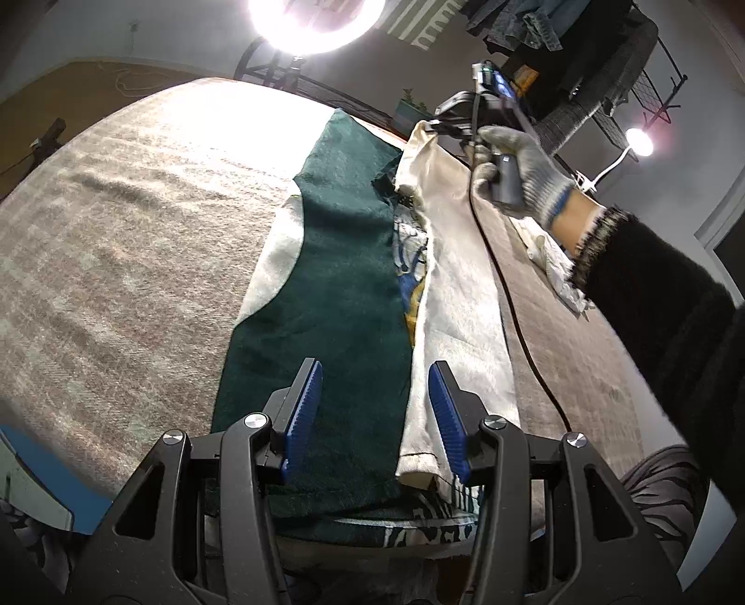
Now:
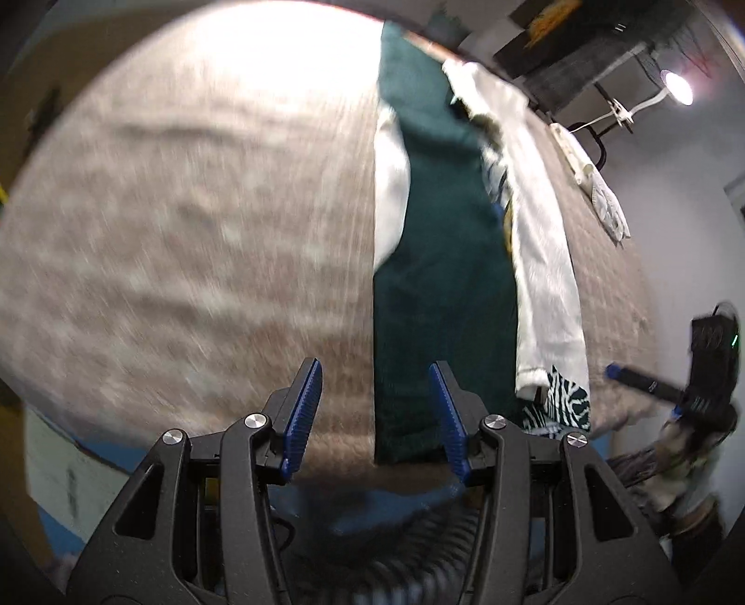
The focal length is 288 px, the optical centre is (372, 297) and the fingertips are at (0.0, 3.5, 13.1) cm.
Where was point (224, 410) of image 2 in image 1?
[87, 420]
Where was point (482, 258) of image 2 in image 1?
[370, 329]
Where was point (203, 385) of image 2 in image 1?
[77, 395]
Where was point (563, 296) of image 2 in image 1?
[490, 373]
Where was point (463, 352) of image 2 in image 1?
[330, 424]
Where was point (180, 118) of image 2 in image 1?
[124, 182]
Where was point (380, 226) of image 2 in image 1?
[250, 291]
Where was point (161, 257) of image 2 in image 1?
[78, 288]
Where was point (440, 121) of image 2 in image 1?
[353, 197]
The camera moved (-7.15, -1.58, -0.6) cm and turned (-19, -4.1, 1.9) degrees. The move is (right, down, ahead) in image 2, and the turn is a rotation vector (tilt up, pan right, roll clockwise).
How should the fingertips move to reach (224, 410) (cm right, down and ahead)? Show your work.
In image 1: (87, 420)
Lens distortion: too large to triangulate
Depth by eye ≈ 11.6 cm
Right of the camera ≈ -7.0 cm
Down from the camera ≈ 5.4 cm
Offset = (right, down, depth) - fingertips = (-7.0, 5.4, 11.6) - (0.0, 3.5, 13.1) = (-7.0, 1.9, -1.5) cm
Would the fingertips close on that exact spot? no
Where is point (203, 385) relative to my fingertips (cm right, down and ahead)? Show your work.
In image 1: (77, 395)
Lens distortion: too large to triangulate
Depth by eye ≈ 11.6 cm
Right of the camera ≈ -8.1 cm
Down from the camera ≈ 4.2 cm
Offset = (right, down, depth) - fingertips = (-8.1, 4.2, 11.6) - (0.0, 3.5, 13.1) = (-8.1, 0.7, -1.5) cm
Would the fingertips close on that exact spot? no
